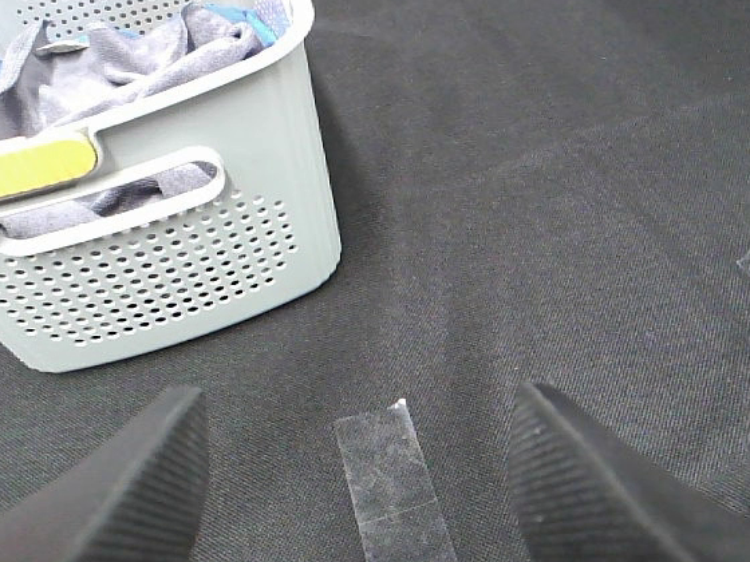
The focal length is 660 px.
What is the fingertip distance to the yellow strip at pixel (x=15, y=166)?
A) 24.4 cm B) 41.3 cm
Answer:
A
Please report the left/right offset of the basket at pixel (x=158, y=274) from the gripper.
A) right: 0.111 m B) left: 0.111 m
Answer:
B
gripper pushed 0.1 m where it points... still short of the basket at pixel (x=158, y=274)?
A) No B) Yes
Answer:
B
